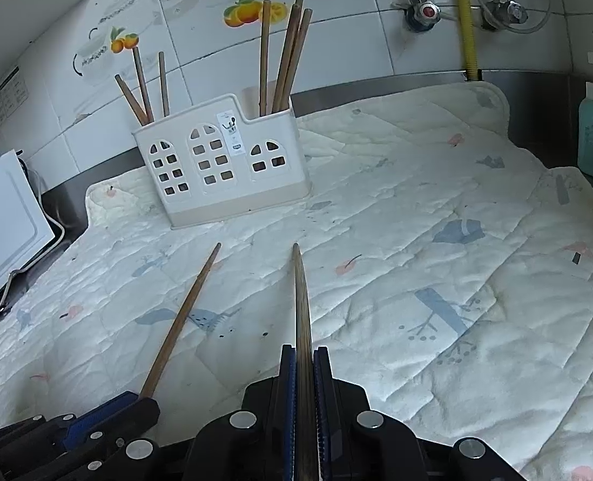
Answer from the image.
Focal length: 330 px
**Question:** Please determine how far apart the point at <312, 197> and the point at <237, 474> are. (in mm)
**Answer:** 343 mm

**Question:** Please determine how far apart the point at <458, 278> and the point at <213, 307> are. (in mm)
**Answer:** 178 mm

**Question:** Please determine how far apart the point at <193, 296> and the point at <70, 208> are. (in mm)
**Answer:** 625 mm

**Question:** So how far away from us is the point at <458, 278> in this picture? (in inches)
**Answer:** 8 in

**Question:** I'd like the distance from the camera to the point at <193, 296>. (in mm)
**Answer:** 261 mm

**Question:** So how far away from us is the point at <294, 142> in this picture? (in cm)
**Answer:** 36 cm

